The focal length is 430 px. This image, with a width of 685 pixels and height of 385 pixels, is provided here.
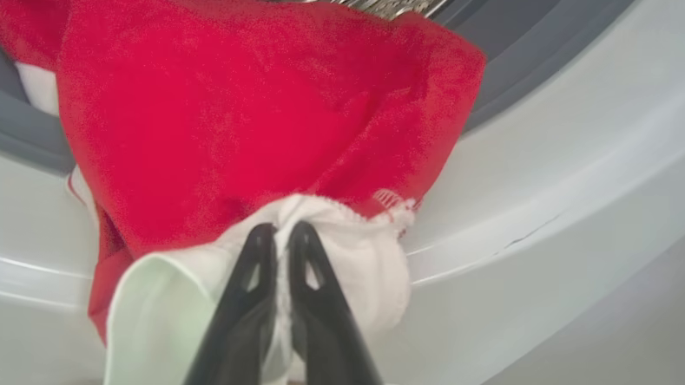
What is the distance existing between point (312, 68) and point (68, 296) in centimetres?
18.6

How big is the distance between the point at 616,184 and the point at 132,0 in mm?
236

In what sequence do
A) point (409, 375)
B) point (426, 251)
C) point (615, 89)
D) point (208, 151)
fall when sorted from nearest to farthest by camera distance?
1. point (208, 151)
2. point (615, 89)
3. point (426, 251)
4. point (409, 375)

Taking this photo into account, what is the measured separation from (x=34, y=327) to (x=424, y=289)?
0.24 m

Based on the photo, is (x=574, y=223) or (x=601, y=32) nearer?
(x=601, y=32)

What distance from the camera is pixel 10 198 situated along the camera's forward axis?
7.15 inches

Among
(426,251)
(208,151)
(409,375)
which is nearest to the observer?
(208,151)

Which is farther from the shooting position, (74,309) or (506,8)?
(74,309)

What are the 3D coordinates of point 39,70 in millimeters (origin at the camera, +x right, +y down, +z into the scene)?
(-127, -51, 158)

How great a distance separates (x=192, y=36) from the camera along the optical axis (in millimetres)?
154

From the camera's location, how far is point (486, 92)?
0.599 ft

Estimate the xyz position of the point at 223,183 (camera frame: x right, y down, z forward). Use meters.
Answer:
(-0.043, -0.003, 0.150)

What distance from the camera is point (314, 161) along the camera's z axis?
156 mm

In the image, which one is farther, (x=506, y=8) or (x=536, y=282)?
(x=536, y=282)

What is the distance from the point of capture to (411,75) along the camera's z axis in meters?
0.16

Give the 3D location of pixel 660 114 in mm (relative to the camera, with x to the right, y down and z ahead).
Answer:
(142, -35, 206)

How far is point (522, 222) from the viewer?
0.24 m

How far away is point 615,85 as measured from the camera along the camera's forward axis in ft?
0.64

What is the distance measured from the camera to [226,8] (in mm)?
166

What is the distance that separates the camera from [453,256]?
9.81 inches

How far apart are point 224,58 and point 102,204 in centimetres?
7.1

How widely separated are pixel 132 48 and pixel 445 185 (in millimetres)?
161

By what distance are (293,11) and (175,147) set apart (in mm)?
75
